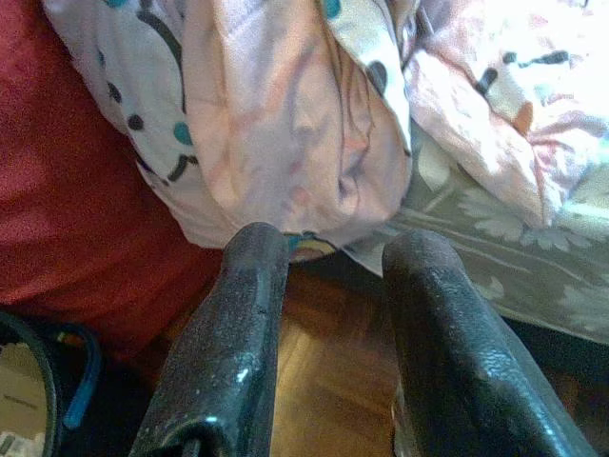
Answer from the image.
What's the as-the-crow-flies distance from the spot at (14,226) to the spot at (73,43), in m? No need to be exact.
0.19 m.
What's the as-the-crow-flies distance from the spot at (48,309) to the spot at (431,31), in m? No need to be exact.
0.51 m.
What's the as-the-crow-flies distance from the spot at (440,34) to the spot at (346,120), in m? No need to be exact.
0.10 m.
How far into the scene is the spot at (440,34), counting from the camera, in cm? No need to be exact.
29 cm.
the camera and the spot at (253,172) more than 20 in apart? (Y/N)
N.
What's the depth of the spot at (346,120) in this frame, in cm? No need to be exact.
29 cm.
